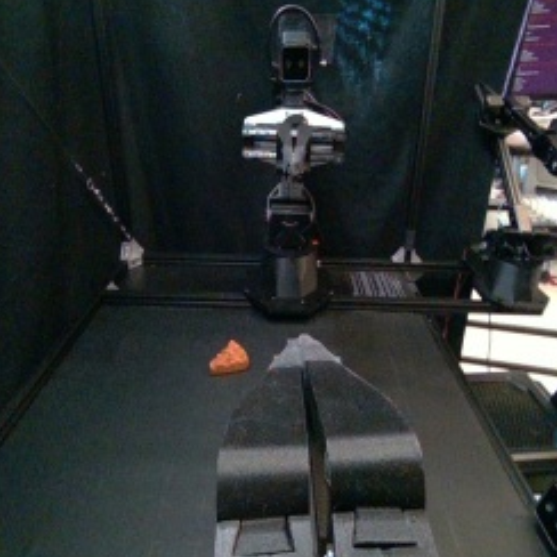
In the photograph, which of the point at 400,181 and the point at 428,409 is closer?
the point at 428,409

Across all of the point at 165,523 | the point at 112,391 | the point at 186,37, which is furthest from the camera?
the point at 186,37

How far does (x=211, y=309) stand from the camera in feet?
2.883

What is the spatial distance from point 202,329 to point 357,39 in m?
0.692

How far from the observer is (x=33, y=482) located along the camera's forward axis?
0.526 m

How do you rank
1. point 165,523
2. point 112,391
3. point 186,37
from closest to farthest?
1. point 165,523
2. point 112,391
3. point 186,37

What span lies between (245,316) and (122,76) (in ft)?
2.046

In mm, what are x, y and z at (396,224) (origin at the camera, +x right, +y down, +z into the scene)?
(356, -121, 1079)

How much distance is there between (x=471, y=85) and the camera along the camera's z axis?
960 millimetres

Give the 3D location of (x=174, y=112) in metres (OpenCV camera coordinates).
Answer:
(-0.297, -0.354, 1.020)

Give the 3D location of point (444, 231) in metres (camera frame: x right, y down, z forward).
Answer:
(0.499, -0.105, 1.070)

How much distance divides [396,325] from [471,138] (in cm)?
48.9

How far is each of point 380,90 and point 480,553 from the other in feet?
2.754

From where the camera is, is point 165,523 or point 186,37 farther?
point 186,37

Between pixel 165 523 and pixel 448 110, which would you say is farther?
pixel 448 110

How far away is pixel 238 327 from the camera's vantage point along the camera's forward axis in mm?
809

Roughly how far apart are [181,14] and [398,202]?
0.718 meters

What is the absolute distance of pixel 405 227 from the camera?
107.9 centimetres

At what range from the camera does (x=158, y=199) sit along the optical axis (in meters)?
1.098

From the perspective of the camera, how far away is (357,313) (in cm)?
87.1

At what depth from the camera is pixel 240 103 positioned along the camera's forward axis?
3.298 ft

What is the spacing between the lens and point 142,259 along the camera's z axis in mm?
1112

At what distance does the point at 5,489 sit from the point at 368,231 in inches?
37.19
